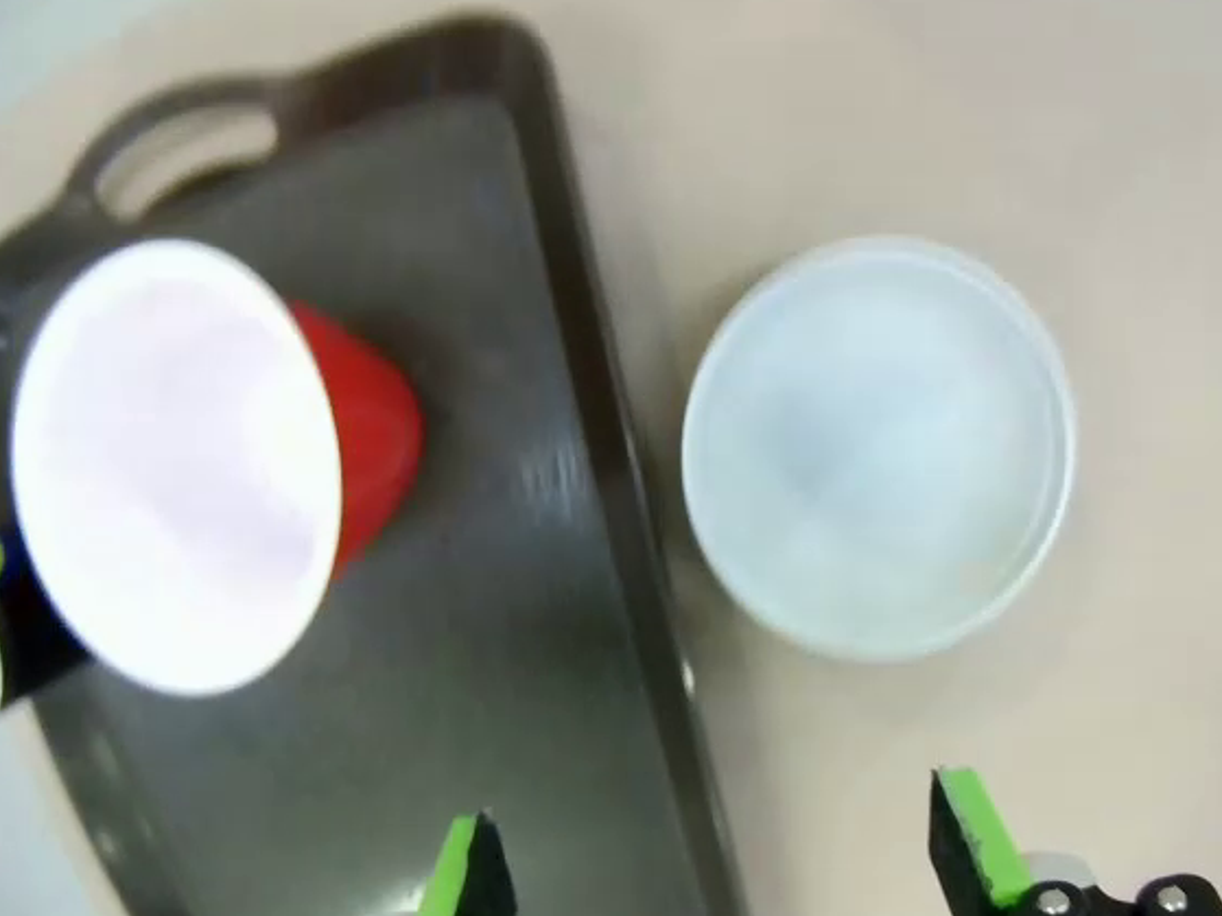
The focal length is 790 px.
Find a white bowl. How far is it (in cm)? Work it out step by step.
Pixel: (875, 444)
Edge pixels: (878, 239), (878, 661)
Size in the image = 661 - 239 = 422 px
Real size ≈ 13.9 cm
Depth = focal length · real size / size in the image = 790 · 13.9 / 422 = 26.0 cm
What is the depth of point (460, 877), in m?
0.12
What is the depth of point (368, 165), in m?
0.23
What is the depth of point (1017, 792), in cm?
29.1
